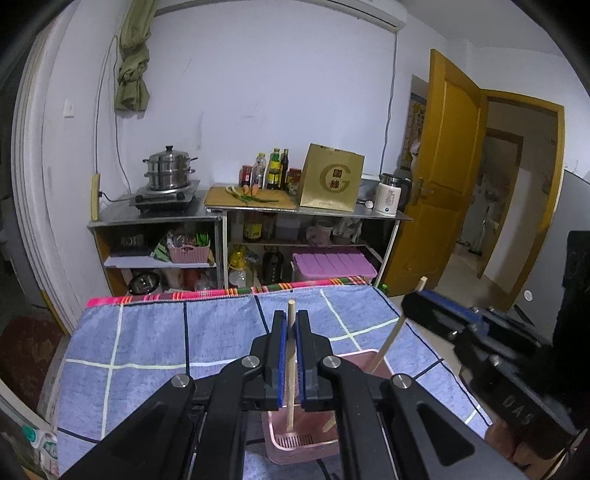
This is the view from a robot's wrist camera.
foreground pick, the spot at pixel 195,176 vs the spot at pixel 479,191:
The spot at pixel 195,176
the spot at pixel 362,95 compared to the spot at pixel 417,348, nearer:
The spot at pixel 417,348
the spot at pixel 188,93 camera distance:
3.3 feet
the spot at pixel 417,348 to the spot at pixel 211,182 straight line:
4.6 feet
